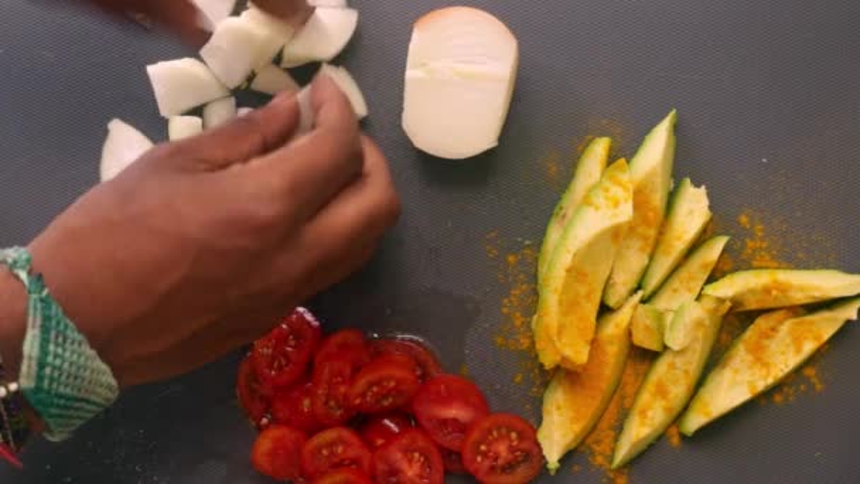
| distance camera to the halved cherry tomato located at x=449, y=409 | 59.4 cm |
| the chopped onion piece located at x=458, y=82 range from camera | 60.2 cm |
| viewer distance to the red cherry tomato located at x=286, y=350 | 60.6 cm |
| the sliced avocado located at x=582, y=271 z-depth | 59.6 cm |
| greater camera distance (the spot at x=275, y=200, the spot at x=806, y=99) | the spot at x=806, y=99 |
